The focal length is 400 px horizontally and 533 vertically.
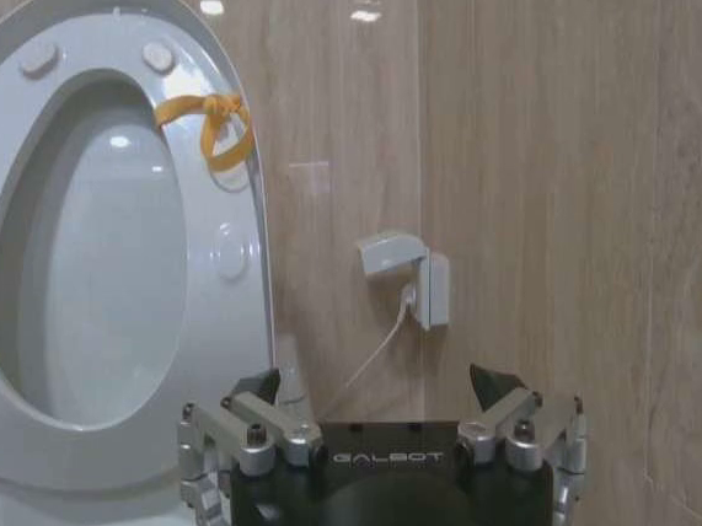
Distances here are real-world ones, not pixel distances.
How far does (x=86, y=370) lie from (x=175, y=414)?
0.453 feet

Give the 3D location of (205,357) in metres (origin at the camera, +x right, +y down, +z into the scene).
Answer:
(-0.149, 0.072, 0.409)

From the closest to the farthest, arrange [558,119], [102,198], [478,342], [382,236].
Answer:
[558,119] → [102,198] → [478,342] → [382,236]

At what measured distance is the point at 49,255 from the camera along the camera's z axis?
469mm

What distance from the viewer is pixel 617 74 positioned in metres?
0.323

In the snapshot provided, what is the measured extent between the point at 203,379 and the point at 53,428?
153mm

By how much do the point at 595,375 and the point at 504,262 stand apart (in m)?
0.174

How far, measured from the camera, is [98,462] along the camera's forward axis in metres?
0.420

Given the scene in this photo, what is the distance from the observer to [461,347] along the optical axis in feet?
2.091

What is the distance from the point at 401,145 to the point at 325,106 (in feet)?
0.499

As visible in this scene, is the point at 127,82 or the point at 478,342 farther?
the point at 478,342

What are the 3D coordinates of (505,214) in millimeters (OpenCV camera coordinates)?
(198, -47, 503)

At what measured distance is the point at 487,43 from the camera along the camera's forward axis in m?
0.543

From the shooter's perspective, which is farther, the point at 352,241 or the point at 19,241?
the point at 352,241

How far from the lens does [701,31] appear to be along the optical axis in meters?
0.256

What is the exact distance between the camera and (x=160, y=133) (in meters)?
0.492

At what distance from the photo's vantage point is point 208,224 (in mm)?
429

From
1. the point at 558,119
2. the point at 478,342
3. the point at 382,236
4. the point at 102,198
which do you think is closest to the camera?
the point at 558,119

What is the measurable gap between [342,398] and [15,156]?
1.765 ft

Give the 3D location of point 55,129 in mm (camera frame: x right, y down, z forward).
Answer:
(-346, -117, 467)

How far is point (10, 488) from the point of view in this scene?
1.396 ft
